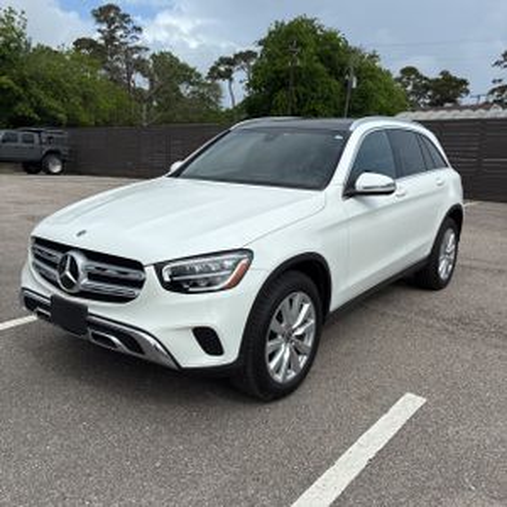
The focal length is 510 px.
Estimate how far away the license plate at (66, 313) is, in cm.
273.6
